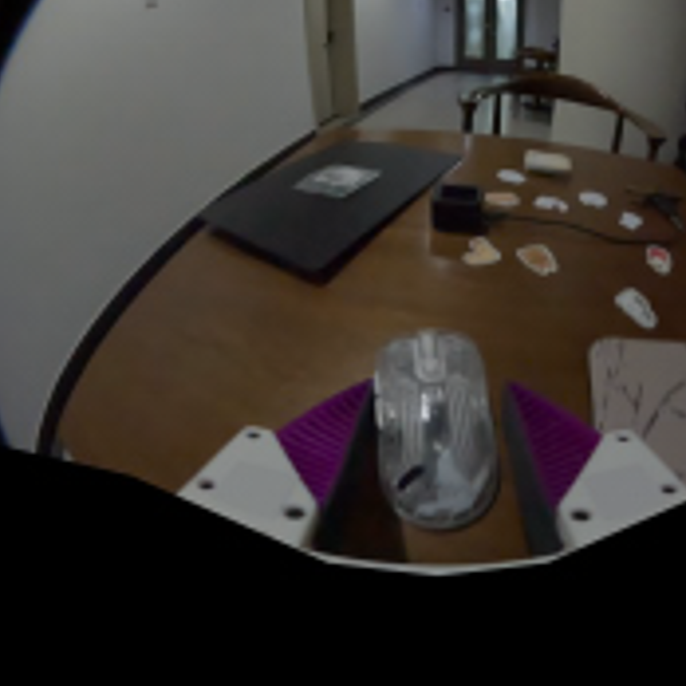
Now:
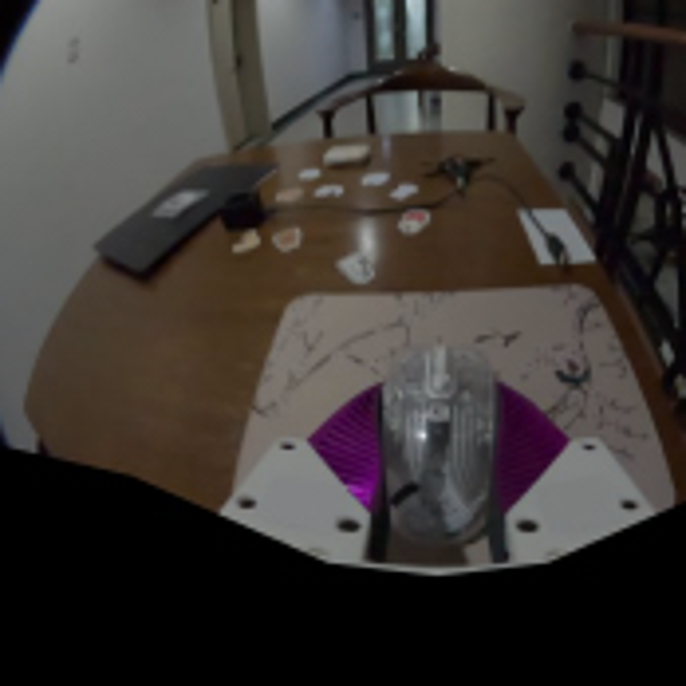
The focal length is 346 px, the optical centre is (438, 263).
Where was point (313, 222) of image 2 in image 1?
[556, 242]
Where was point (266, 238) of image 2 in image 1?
[507, 253]
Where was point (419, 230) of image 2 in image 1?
[668, 271]
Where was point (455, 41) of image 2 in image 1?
[574, 53]
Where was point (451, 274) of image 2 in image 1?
out of view
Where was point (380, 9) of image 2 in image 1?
[471, 6]
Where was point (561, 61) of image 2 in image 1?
[681, 92]
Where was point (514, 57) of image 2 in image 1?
[638, 79]
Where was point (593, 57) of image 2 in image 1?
out of view
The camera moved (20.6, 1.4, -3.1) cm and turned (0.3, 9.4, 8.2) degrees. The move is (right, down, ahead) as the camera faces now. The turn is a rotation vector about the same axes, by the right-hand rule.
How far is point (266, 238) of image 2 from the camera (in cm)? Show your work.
In image 1: (507, 253)
Lens distortion: too large to triangulate
Estimated depth ≈ 36.1 cm
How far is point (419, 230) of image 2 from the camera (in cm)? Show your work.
In image 1: (668, 271)
Lens distortion: too large to triangulate
Estimated depth ≈ 36.5 cm
